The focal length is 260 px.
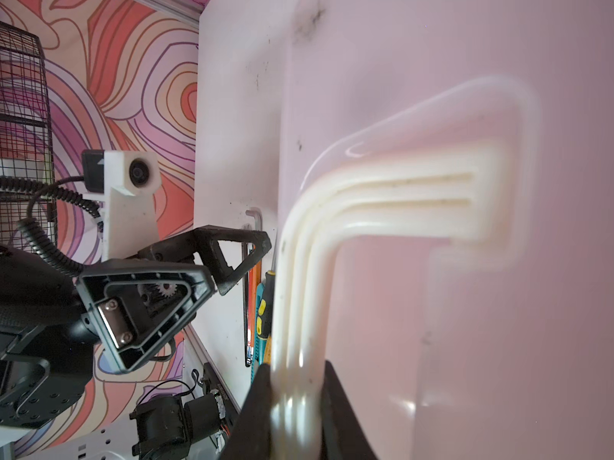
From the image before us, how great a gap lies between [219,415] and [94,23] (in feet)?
2.554

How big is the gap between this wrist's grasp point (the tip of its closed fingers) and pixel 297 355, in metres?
0.026

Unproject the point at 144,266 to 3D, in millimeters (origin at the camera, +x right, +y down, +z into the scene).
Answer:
(-97, 20, 148)

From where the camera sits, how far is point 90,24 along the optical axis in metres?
0.507

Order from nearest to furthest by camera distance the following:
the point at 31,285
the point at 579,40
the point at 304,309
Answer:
the point at 304,309, the point at 579,40, the point at 31,285

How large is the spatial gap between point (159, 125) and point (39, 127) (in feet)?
0.721

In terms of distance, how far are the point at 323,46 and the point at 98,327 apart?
11.22 inches

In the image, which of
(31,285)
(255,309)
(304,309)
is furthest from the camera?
(255,309)

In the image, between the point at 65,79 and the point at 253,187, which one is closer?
the point at 253,187

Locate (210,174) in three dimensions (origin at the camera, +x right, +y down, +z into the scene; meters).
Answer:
(-0.204, -0.108, 0.529)

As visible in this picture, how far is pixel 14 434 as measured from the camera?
0.684 feet

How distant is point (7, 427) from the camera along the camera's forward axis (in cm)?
20.2

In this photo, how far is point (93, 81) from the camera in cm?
52.3

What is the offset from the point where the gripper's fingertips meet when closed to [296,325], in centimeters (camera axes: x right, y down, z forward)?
(0.3, -2.4, -1.9)

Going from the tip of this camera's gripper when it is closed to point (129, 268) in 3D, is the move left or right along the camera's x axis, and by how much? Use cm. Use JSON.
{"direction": "left", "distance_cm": 9.8}

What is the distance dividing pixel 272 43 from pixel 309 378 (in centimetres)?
38.3

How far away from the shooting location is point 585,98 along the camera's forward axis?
0.124 m

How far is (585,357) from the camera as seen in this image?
0.420 ft

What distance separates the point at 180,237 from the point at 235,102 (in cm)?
29.4

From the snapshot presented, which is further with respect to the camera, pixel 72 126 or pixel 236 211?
pixel 72 126

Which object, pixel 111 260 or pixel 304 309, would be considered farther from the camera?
pixel 111 260

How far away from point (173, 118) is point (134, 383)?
66.3 cm

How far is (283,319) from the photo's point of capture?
0.077 meters

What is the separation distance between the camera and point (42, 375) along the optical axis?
20.2cm

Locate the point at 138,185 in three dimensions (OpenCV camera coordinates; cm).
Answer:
(-13.3, -3.2, 19.4)

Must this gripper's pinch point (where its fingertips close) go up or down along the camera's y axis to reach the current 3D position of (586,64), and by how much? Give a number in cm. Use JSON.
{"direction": "up", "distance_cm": 12.0}

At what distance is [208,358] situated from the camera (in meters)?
0.557
